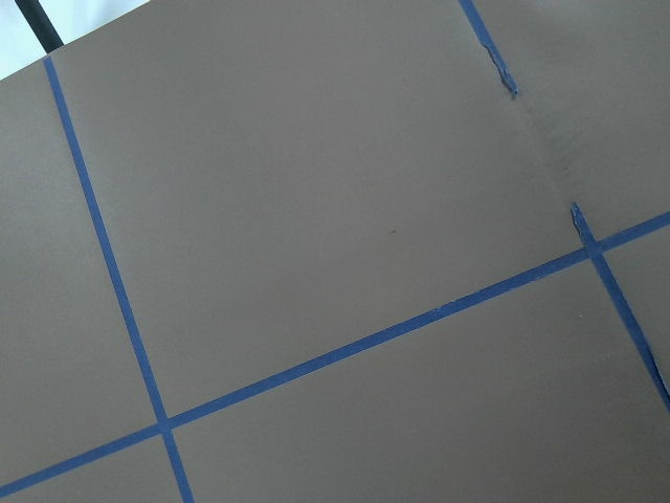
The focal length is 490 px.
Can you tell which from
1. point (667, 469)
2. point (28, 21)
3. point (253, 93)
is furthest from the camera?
point (28, 21)

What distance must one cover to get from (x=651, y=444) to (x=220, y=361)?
36.0cm

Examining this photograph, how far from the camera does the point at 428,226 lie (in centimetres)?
42.5

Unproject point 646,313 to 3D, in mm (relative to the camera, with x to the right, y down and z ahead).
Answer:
(248, 47, 387)

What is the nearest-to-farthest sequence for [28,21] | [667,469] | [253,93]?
[667,469]
[253,93]
[28,21]

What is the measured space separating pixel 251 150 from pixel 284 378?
21.3cm

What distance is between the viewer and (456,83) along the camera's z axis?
43.5cm

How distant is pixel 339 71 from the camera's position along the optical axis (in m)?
0.455

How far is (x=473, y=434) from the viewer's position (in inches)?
15.71

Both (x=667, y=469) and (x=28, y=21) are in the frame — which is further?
(x=28, y=21)

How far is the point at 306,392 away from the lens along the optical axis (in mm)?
427

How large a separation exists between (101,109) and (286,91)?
195 mm

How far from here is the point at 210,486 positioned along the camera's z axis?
16.98 inches

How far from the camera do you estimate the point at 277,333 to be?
43.6cm

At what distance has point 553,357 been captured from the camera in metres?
0.395

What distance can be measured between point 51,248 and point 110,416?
176mm

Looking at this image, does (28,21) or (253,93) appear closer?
(253,93)

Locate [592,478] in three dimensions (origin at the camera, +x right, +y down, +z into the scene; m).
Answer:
(0.201, 0.176, 0.380)

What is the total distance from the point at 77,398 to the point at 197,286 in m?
0.158

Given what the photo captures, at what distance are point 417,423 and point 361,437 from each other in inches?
1.91

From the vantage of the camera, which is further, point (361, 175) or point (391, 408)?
point (361, 175)

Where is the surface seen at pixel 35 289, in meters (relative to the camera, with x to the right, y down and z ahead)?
(-0.299, 0.035, 0.484)

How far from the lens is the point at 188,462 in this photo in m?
0.437
